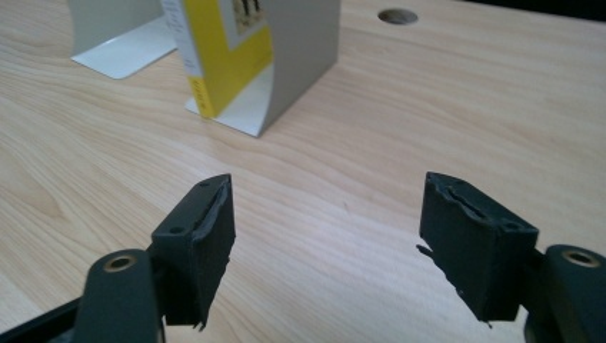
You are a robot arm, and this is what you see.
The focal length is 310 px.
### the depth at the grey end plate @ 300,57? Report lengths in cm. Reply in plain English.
The grey end plate @ 300,57 sits 25.4 cm from the camera.

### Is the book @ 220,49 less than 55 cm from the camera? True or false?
True.

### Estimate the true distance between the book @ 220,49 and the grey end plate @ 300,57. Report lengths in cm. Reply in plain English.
The segment joining the book @ 220,49 and the grey end plate @ 300,57 has a length of 6.4 cm.

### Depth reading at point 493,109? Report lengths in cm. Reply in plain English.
The depth of point 493,109 is 26.3 cm.

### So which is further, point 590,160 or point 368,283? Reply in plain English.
Of point 590,160 and point 368,283, the more remote from the camera is point 590,160.

